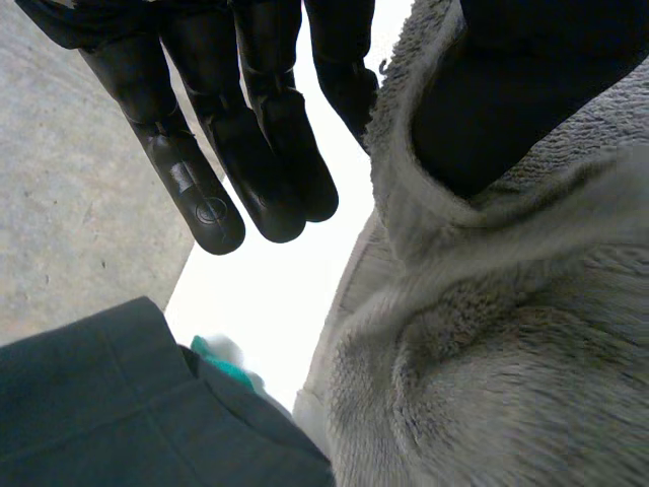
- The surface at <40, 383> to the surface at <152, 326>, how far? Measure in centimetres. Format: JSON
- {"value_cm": 6.0}
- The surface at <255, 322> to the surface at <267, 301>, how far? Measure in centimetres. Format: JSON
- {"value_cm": 1.9}
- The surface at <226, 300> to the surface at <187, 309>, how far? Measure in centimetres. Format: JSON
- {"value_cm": 13.2}
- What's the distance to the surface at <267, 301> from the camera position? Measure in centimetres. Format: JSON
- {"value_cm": 30.0}
